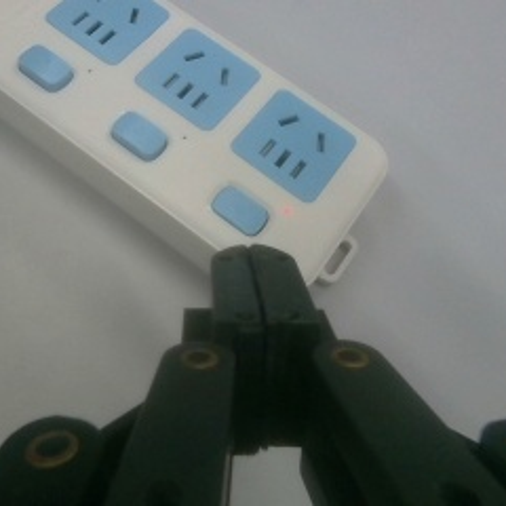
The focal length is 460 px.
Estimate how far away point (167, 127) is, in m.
0.156
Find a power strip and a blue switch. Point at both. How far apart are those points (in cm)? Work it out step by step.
Power strip: at (235, 165), depth ≈ 15.4 cm
Blue switch: at (237, 207), depth ≈ 14.9 cm
Offset in the image plane ≈ 1.5 cm
Depth offset = 15.4 - 14.9 = 0.5 cm
Distance = √(offset in the image plane² + depth offset²) = √(1.5² + 0.5²) = 1.6 cm
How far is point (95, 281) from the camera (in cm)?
16.6
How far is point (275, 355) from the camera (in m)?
0.081
